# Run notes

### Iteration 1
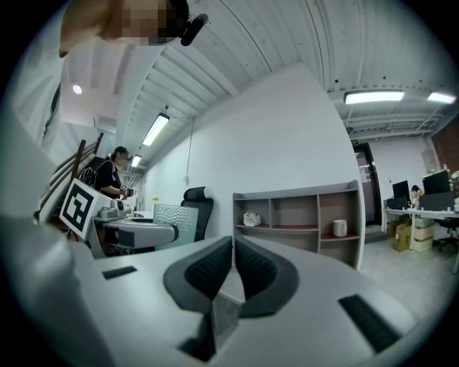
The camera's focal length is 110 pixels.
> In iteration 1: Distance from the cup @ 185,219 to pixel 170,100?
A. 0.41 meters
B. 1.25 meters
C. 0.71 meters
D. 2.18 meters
D.
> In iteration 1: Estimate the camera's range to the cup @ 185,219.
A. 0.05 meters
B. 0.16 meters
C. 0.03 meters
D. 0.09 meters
B.

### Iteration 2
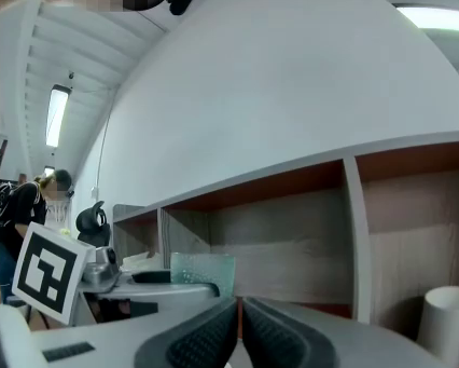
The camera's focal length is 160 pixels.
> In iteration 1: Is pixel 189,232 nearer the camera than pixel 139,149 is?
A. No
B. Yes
B.
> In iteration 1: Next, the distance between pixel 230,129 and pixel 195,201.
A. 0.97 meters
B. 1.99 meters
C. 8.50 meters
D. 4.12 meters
A.
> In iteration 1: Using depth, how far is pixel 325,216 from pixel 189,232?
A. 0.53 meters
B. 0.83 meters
B.
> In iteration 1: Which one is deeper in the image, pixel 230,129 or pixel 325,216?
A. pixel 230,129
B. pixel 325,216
A.
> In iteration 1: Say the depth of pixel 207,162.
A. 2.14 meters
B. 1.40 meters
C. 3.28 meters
B.
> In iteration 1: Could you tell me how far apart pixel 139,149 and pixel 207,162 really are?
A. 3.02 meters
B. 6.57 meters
A.
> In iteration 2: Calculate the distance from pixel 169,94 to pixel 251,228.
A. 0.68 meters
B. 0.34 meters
A.
